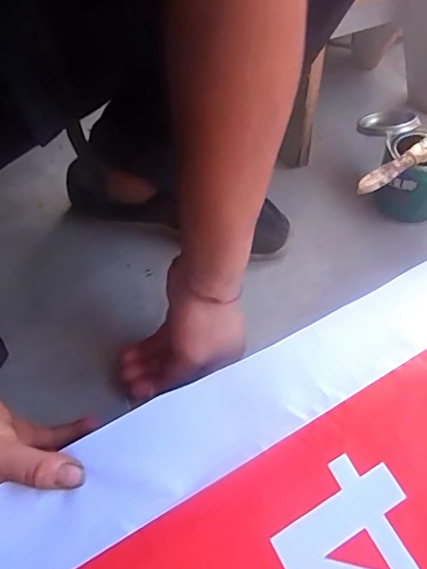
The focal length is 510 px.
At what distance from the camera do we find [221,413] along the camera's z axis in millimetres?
406

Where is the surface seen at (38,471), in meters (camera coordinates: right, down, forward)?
(-0.118, 0.127, 0.373)

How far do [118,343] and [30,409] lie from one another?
9.6cm

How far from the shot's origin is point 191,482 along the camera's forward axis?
0.385 metres

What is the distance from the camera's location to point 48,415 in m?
0.475

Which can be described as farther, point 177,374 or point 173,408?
point 177,374

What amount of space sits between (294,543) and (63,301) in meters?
0.329

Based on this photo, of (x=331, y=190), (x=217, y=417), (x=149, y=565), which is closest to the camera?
(x=149, y=565)

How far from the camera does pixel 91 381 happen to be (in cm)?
50.1

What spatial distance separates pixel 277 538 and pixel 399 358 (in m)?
0.169

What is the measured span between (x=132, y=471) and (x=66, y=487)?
0.045m

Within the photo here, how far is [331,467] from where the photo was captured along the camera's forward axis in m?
0.380

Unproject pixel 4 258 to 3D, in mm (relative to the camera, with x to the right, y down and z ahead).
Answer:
(-222, -30, 576)

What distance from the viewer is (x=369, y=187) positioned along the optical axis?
0.511 metres

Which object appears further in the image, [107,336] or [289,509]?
[107,336]

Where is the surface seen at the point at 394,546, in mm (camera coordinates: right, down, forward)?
(127, 182, 354)

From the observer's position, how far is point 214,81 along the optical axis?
0.963ft

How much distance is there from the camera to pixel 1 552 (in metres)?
0.373

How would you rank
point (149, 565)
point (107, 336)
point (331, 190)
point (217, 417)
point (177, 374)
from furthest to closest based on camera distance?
1. point (331, 190)
2. point (107, 336)
3. point (177, 374)
4. point (217, 417)
5. point (149, 565)

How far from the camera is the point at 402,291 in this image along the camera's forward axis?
1.503 ft

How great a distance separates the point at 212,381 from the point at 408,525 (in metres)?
0.178
